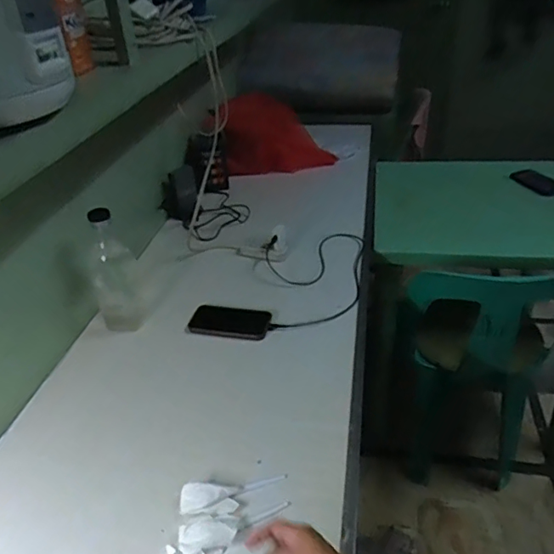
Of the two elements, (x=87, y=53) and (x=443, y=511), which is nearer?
(x=87, y=53)

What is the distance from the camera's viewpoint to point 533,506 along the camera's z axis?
1.363 metres

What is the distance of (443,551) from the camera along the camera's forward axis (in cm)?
129.5

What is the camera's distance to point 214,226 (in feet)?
4.588

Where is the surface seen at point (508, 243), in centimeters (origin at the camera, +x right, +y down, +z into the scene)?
(67.1, -9.7, 150.4)

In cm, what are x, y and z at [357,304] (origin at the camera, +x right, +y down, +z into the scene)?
(16.6, 5.7, 107.0)

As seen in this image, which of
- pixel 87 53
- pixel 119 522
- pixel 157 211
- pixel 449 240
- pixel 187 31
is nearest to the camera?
pixel 119 522

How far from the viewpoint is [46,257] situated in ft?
2.905

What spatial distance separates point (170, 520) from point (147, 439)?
0.464 ft

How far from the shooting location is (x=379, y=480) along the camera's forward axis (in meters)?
1.493

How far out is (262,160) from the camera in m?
1.680

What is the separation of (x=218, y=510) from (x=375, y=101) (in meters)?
1.729

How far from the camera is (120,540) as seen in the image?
679mm

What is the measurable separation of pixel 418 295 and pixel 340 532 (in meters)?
0.604

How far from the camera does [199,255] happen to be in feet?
4.127

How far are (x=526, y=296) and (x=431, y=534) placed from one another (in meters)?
0.721

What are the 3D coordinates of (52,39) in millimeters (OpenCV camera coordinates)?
(-234, -248, 541)

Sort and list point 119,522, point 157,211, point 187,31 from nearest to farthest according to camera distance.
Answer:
1. point 119,522
2. point 187,31
3. point 157,211

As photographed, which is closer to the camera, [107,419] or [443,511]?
[107,419]

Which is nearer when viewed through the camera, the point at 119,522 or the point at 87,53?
the point at 119,522

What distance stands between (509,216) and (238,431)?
1.040 meters

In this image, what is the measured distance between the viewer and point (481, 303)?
1121 millimetres

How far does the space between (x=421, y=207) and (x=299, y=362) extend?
0.883m
